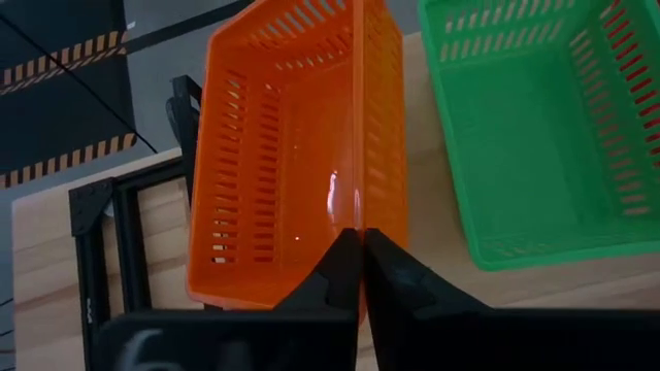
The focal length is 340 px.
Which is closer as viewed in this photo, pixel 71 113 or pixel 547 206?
pixel 547 206

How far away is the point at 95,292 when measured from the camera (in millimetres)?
396

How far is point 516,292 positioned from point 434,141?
0.177m

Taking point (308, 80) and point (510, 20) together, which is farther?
point (510, 20)

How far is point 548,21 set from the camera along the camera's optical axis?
1.106 ft

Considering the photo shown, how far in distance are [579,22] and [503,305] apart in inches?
11.54

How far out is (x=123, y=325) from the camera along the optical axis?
0.034m

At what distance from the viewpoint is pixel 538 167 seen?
1.140 feet

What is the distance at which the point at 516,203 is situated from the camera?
13.59 inches

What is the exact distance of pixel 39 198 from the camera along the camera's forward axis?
0.447 meters

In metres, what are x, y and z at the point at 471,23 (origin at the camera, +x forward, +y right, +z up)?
(0.328, 0.138, 0.165)

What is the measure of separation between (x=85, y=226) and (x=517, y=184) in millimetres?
511

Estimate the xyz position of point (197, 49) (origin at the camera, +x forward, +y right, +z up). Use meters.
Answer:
(1.444, -0.587, 0.606)

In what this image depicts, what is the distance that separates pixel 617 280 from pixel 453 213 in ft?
0.540

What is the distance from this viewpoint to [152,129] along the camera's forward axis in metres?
1.394

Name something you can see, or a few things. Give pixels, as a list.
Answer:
- orange basket (289,144)

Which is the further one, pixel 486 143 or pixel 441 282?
pixel 486 143

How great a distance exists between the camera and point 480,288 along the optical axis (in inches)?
13.38
